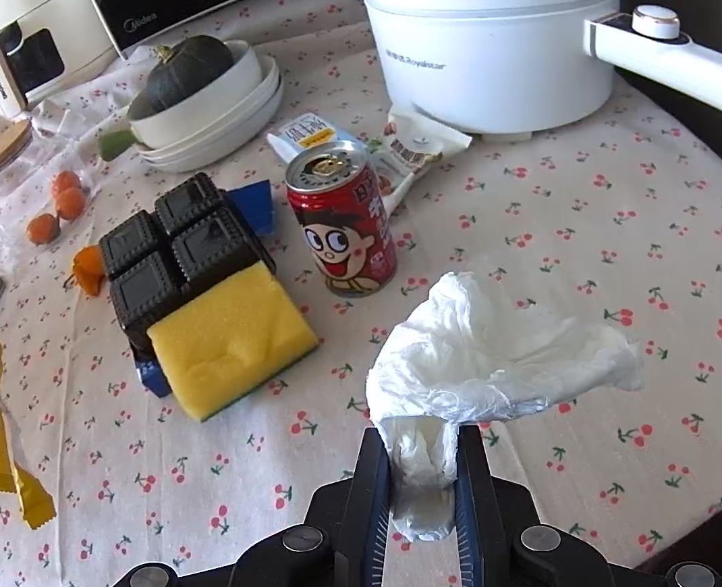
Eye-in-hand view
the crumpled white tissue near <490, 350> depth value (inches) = 5
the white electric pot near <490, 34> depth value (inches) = 12
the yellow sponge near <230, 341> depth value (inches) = 11
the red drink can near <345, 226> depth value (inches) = 11
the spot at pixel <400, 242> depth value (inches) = 13
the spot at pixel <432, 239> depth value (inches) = 13
